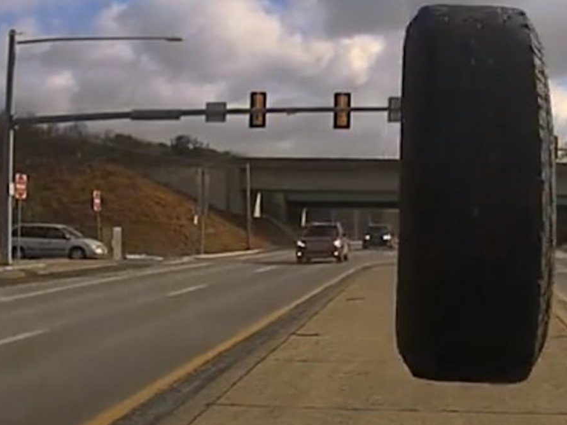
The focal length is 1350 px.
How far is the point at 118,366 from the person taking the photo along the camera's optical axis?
15.1 metres

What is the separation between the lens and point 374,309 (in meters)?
25.1

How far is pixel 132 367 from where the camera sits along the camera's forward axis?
14904 millimetres

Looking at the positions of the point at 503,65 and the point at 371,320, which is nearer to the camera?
the point at 503,65

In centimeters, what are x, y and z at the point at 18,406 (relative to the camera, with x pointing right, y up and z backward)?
(-226, -166, -1172)

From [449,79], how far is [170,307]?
827 inches

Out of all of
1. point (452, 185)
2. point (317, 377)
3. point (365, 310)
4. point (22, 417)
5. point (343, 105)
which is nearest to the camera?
point (452, 185)

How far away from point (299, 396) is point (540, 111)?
776 cm

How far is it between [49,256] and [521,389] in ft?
164

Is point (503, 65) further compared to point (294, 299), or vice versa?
point (294, 299)

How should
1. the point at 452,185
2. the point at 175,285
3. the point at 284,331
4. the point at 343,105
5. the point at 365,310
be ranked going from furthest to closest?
1. the point at 343,105
2. the point at 175,285
3. the point at 365,310
4. the point at 284,331
5. the point at 452,185

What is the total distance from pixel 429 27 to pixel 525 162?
0.72 m

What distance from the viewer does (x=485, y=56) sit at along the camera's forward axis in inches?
199

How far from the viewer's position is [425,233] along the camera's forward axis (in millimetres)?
4823

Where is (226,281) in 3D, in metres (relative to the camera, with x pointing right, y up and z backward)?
(-1.55, -1.90, -37.39)

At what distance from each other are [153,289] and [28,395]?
20.4m

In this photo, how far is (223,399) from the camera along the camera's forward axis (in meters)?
12.1

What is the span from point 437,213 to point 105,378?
9.48 metres

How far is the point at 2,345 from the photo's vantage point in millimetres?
17706

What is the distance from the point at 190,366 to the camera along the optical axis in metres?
14.9

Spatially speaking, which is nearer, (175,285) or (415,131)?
(415,131)

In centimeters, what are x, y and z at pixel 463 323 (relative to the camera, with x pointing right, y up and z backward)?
(65, -40, -487)

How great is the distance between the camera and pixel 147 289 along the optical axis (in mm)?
33267
